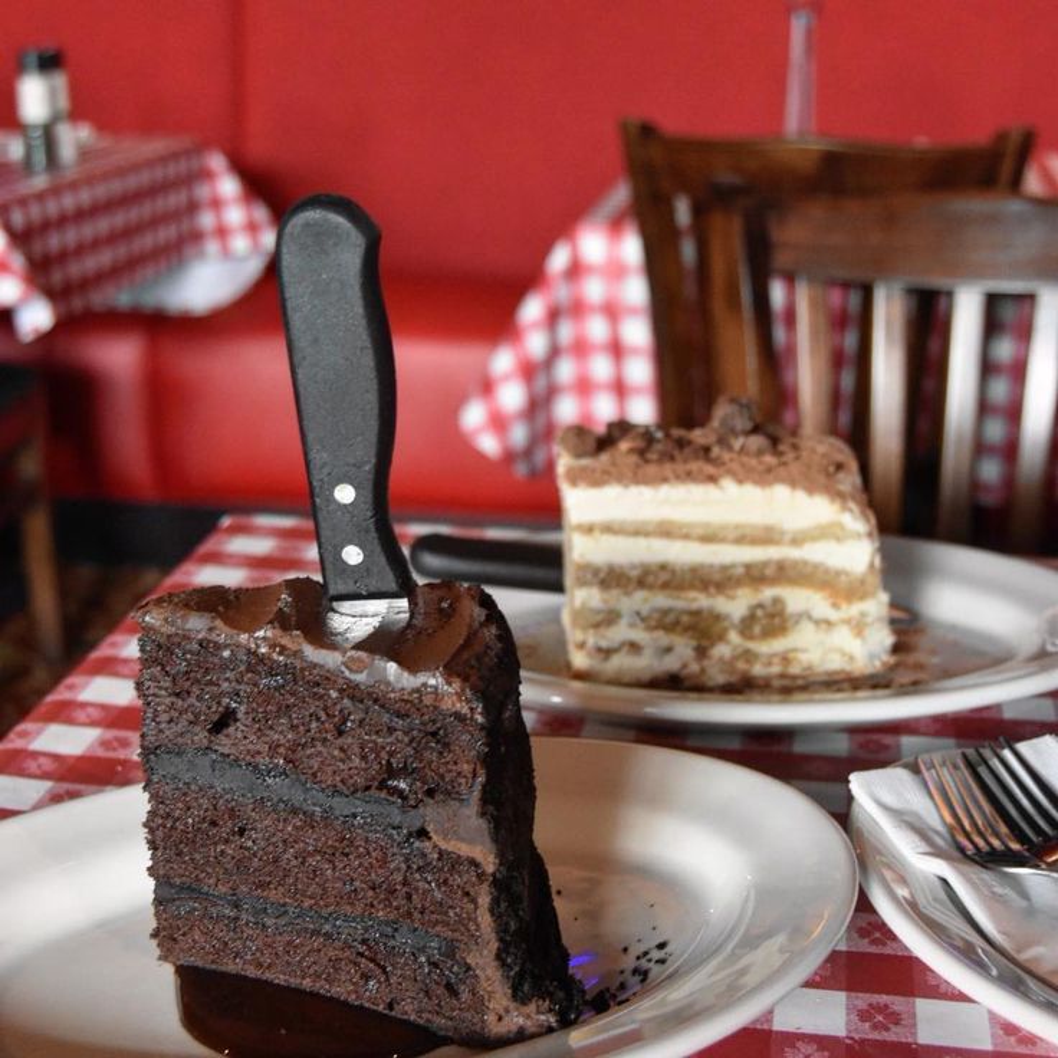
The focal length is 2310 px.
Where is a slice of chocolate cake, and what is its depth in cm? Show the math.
Location: (350, 807)
Edge pixels: (168, 595), (539, 1031)
Span in pixels = sqrt((539 - 168)**2 + (1031 - 595)**2) = 572 px
True span ~ 18.6 cm
Depth = focal length * true span / span in pixels = 2310 * 18.6 / 572 = 75.1 cm
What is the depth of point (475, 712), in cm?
72.4
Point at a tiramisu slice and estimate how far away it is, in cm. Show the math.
Location: (719, 557)
Edge pixels: (564, 519), (886, 597)
Span in pixels = sqrt((886 - 564)**2 + (597 - 519)**2) = 331 px
True span ~ 13.7 cm
Depth = focal length * true span / span in pixels = 2310 * 13.7 / 331 = 95.6 cm
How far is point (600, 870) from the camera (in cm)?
80.0
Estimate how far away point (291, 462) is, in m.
1.894
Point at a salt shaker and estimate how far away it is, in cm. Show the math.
Location: (35, 107)
Edge pixels: (35, 48), (36, 173)
Span in pixels = sqrt((36 - 35)**2 + (173 - 48)**2) = 125 px
True span ~ 9.8 cm
Depth = focal length * true span / span in pixels = 2310 * 9.8 / 125 = 181.1 cm
